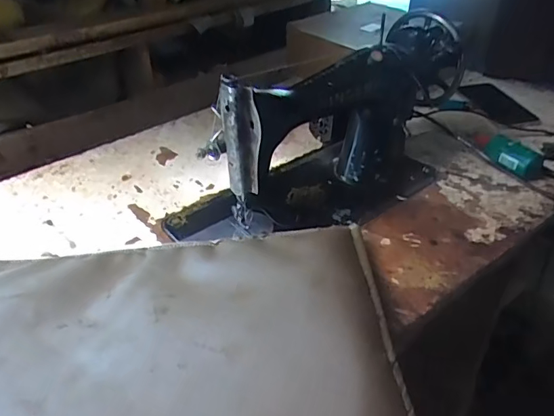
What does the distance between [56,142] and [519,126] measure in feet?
2.61

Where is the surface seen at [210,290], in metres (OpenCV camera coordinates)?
(-0.066, 0.082, 0.473)

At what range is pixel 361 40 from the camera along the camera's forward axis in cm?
103.4

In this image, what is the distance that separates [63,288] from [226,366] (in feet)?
0.70

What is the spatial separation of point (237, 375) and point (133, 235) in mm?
287

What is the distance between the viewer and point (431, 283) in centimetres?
52.6

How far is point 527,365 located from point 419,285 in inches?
32.72

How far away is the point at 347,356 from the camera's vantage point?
39.6 cm

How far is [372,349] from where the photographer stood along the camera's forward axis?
40.8cm

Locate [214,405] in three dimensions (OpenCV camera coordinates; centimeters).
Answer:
(-4.7, 14.9, 36.0)

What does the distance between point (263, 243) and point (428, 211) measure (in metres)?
0.24

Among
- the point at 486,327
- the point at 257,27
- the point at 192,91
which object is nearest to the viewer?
the point at 486,327

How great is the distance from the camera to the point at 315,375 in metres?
0.38

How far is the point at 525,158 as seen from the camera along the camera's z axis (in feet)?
2.20

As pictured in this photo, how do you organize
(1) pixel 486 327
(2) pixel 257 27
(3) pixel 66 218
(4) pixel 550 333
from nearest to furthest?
(3) pixel 66 218 < (1) pixel 486 327 < (2) pixel 257 27 < (4) pixel 550 333

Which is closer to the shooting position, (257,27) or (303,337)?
(303,337)

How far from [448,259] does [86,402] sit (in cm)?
40.5

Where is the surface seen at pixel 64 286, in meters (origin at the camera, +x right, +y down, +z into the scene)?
(-0.221, 0.081, 0.496)

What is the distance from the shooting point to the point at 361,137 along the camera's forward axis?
64.2 centimetres

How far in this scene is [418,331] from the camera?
1.577ft

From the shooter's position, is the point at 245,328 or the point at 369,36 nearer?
the point at 245,328

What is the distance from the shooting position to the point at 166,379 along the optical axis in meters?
0.38
